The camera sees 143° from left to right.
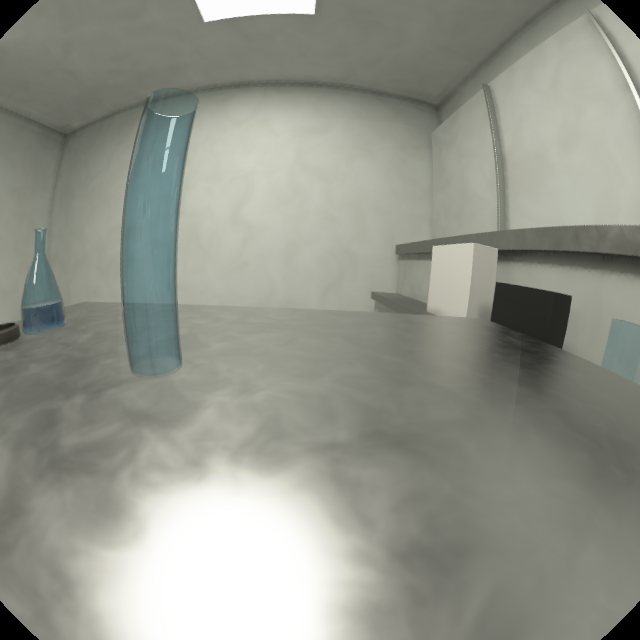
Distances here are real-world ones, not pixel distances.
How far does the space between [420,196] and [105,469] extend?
278.4 cm

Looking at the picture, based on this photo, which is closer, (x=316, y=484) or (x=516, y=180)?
(x=316, y=484)

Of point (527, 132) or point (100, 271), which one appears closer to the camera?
point (527, 132)

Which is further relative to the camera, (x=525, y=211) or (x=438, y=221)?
(x=438, y=221)

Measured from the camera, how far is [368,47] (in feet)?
4.168

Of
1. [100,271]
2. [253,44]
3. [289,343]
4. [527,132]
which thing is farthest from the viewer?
[100,271]

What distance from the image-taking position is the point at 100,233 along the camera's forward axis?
2065 mm

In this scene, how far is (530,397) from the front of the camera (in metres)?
0.222

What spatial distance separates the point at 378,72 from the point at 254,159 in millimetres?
1542

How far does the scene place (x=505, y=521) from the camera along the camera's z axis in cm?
8.5

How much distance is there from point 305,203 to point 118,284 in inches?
87.04

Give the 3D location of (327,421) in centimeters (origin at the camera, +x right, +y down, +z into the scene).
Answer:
(0.6, 8.2, 19.7)

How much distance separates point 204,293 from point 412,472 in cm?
251.3

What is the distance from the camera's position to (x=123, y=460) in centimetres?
11.5

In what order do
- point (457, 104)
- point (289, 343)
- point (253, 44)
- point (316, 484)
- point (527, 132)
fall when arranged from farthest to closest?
point (457, 104) → point (253, 44) → point (527, 132) → point (289, 343) → point (316, 484)

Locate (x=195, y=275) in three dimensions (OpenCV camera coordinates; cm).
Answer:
(-121.5, -43.4, 227.9)

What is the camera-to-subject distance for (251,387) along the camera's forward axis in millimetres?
245

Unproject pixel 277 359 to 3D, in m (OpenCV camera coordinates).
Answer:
(-0.055, 0.051, 0.325)

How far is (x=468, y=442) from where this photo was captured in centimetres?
16.3

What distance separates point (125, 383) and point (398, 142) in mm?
2862

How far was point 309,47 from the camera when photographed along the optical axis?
4.341 ft

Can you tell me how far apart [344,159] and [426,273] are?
4.502 feet

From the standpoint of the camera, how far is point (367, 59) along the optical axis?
143.9 centimetres
